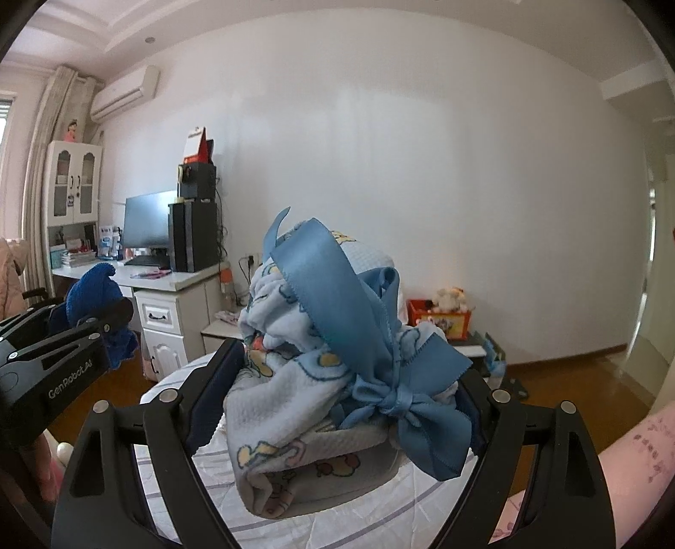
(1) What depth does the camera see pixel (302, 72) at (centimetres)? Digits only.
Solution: 136.6
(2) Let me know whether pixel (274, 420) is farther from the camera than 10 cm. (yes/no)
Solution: No
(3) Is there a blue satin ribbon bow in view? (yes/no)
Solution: Yes
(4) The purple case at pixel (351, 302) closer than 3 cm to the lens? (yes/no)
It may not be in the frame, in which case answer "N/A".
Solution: N/A
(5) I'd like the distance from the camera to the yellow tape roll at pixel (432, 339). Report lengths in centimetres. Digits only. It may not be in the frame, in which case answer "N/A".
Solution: N/A
